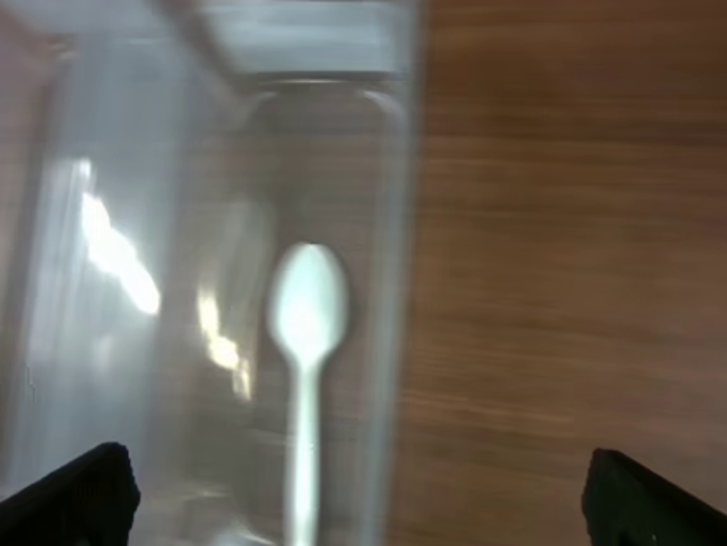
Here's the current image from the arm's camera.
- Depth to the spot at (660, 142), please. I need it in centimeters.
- 27.4 centimeters
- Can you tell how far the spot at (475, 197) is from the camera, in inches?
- 11.3 inches
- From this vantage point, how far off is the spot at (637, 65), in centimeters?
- 28.2 centimeters
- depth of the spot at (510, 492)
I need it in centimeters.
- 26.3 centimeters
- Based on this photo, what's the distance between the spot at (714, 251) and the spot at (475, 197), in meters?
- 0.119 meters
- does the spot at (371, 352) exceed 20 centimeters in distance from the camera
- yes
